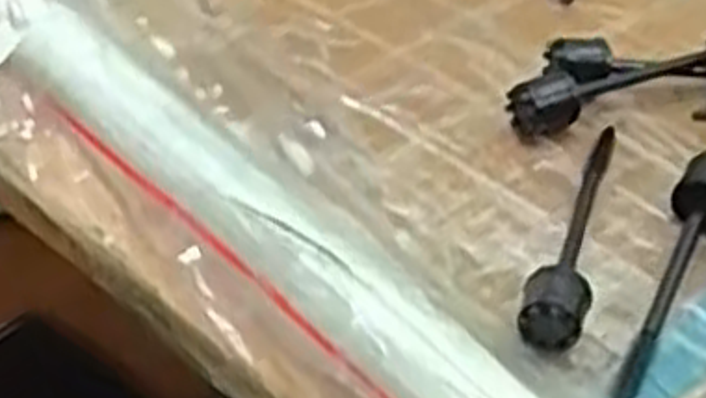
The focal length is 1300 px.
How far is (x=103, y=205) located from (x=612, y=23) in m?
0.174

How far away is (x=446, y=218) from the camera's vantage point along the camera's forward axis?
0.334 m

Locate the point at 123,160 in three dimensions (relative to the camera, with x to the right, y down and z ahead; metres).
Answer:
(-0.058, -0.010, 0.329)

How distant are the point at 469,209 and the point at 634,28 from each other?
0.106 m

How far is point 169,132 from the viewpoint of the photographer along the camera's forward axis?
0.331 meters

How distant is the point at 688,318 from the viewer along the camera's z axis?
31.2 cm

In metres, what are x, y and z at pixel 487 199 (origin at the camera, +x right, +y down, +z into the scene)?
(0.035, 0.000, 0.341)

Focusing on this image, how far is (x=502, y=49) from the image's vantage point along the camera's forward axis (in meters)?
0.395

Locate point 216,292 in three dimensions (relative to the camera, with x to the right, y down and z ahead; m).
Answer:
(-0.032, 0.022, 0.302)

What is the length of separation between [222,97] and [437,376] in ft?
0.385

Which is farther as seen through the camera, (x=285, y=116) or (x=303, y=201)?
(x=285, y=116)

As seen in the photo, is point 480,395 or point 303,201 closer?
point 480,395

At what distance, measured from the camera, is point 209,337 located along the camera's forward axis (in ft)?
0.978

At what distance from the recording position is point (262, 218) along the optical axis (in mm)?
303

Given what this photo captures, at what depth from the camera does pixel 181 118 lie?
338 mm

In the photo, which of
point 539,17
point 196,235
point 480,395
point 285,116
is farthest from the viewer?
point 539,17

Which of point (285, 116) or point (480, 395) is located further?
point (285, 116)

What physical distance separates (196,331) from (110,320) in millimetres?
183

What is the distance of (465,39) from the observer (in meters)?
0.397

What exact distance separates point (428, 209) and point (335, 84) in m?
0.057

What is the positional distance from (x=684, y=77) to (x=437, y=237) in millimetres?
102

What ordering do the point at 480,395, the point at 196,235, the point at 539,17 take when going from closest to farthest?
the point at 480,395, the point at 196,235, the point at 539,17

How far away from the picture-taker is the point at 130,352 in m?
0.477
